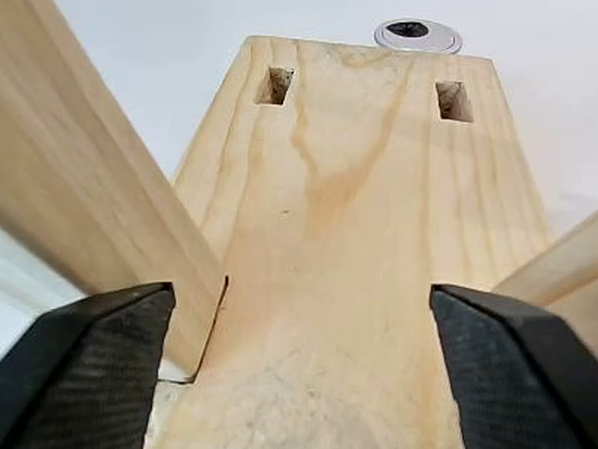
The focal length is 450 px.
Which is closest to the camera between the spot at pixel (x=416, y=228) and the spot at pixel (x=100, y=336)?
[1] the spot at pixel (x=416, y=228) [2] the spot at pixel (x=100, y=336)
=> [2] the spot at pixel (x=100, y=336)
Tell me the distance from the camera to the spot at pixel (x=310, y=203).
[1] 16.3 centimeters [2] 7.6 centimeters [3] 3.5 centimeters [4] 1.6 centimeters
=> [1] 16.3 centimeters
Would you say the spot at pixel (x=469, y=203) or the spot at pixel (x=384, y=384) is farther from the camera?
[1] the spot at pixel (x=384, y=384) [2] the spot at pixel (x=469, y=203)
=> [2] the spot at pixel (x=469, y=203)
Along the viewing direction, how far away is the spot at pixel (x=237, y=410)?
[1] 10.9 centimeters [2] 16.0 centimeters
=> [1] 10.9 centimeters
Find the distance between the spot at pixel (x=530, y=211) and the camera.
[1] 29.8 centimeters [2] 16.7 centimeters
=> [2] 16.7 centimeters
